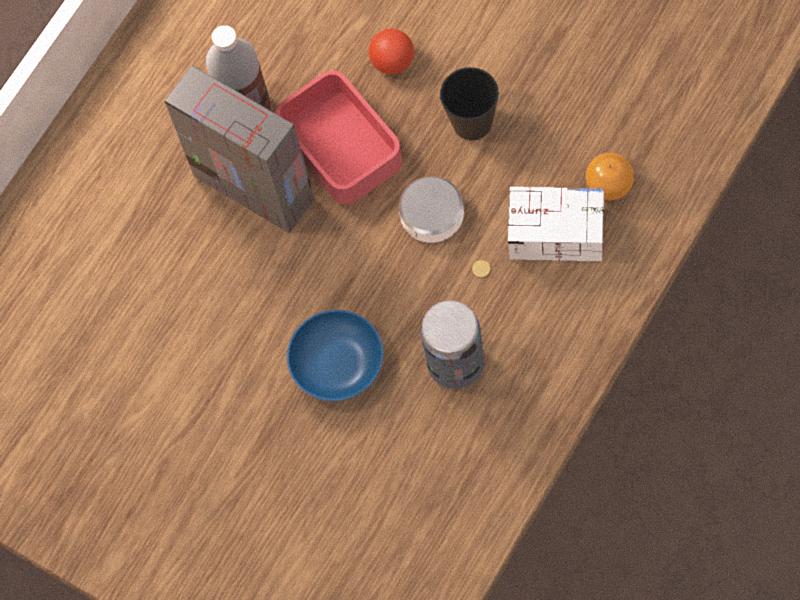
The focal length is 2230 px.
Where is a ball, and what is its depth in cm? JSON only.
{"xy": [391, 51], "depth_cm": 301.1}
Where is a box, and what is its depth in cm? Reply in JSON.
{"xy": [555, 224], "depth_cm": 289.3}
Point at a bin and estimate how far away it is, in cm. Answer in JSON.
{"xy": [341, 137], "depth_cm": 303.2}
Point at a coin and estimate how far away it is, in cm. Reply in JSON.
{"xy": [481, 268], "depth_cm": 294.5}
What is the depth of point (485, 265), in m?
2.95
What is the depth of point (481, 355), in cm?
284.2
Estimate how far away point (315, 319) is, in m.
2.91
